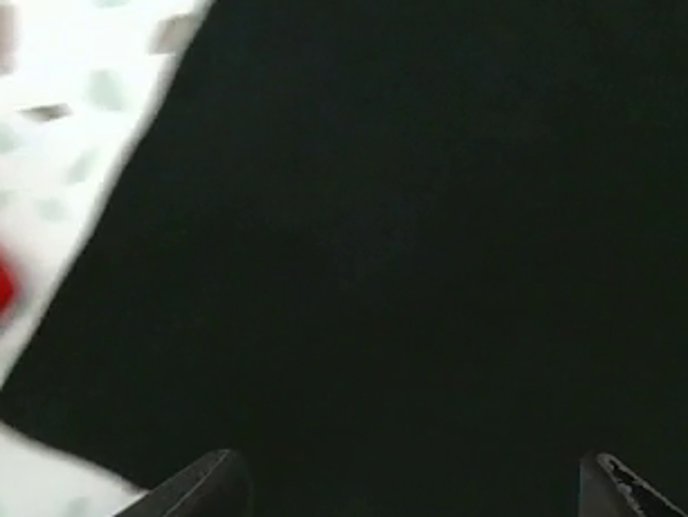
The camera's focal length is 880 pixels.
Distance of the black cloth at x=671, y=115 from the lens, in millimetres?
The distance between the lens and the black cloth at x=671, y=115 is 249 millimetres.
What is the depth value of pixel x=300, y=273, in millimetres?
The camera sees pixel x=300, y=273 at a depth of 271 millimetres.
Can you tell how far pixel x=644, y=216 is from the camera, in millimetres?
Relative to the camera, pixel x=644, y=216 sits at a depth of 251 millimetres.
